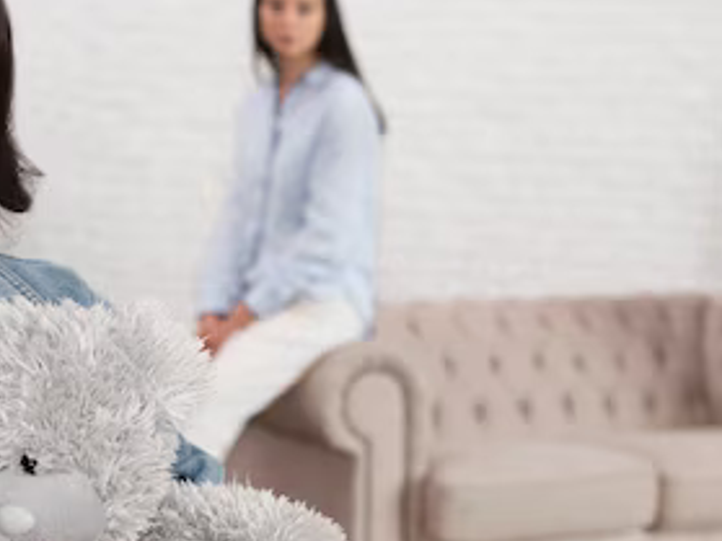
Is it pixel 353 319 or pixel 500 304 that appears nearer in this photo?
pixel 353 319

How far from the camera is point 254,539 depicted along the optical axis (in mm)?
1106

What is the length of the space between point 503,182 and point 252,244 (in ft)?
9.24

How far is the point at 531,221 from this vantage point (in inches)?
280

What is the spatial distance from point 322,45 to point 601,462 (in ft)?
4.02

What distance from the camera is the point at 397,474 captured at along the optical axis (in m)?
4.37

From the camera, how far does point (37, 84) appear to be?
7.76 metres

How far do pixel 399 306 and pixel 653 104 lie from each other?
223 centimetres

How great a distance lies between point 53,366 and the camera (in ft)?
3.42

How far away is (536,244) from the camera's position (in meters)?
7.10

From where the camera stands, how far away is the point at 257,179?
4424 millimetres

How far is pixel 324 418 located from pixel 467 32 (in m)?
3.19

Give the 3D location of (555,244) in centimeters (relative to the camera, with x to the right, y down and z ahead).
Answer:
(74, -10, 708)

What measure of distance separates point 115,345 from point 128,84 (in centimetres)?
666

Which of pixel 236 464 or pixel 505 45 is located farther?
pixel 505 45

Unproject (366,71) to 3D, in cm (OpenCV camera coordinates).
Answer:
(2, -79, 737)

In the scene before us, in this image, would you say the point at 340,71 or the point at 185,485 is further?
the point at 340,71

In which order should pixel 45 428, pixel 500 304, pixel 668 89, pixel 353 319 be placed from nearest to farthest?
1. pixel 45 428
2. pixel 353 319
3. pixel 500 304
4. pixel 668 89

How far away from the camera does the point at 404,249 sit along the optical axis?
7284 mm

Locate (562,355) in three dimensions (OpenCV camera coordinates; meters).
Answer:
(0.56, 0.24, 5.11)

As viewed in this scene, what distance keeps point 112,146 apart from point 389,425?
356 centimetres

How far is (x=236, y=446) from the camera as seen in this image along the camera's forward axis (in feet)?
15.5

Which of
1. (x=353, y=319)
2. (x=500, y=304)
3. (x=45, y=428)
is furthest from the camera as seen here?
(x=500, y=304)
